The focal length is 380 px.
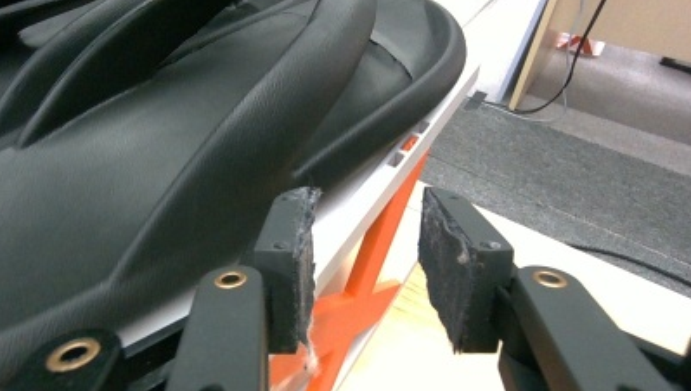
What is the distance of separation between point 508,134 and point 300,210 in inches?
58.28

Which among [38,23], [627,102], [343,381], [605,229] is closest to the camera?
[38,23]

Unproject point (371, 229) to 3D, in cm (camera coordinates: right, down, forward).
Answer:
(1.2, 1.6, 17.8)

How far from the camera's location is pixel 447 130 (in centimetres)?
143.7

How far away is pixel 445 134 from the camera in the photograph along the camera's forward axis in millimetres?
1423

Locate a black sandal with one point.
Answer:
(144, 121)

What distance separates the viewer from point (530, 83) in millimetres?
1559

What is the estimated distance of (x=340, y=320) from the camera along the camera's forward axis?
186 millimetres

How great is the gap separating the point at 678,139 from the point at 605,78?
401 mm

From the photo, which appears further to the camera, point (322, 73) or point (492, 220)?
point (492, 220)

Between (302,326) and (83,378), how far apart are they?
1.48 inches

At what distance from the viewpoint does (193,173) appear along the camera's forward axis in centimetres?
11.7

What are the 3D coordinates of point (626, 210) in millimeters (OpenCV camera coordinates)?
(860, 45, 1166)

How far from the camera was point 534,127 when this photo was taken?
1.431 meters

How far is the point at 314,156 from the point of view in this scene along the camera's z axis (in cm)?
14.2

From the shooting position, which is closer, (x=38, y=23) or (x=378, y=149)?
(x=378, y=149)

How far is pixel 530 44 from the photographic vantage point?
4.536 ft

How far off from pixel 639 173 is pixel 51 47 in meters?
1.560
